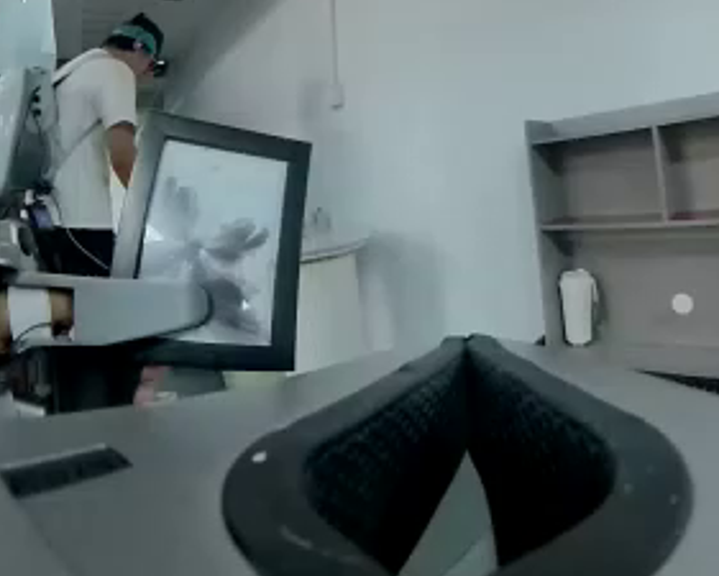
ok so the spot at <702, 334> and the spot at <472, 108>, which one is further away from the camera in this shot
spot at <472, 108>
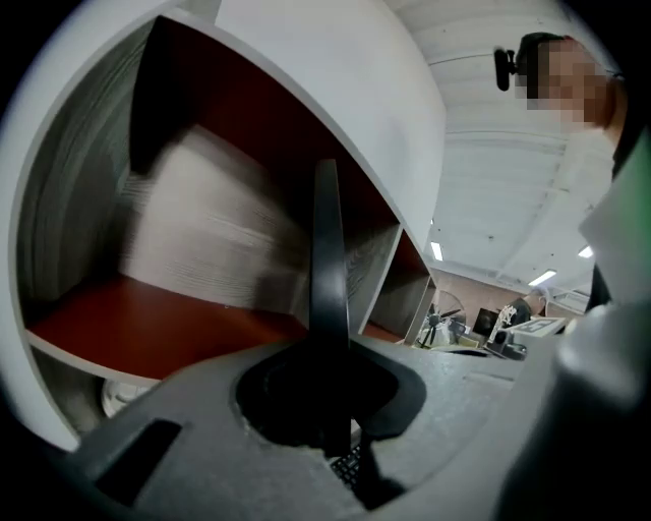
ok so the spot at <239, 182> and the spot at <313, 136>, which one is further away from the camera in this shot
spot at <239, 182>
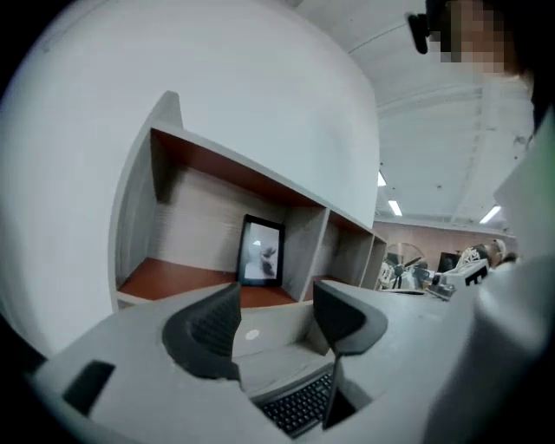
ok so the spot at <358, 221> and the spot at <194, 207>, which one is further away from the camera in this shot
spot at <358, 221>
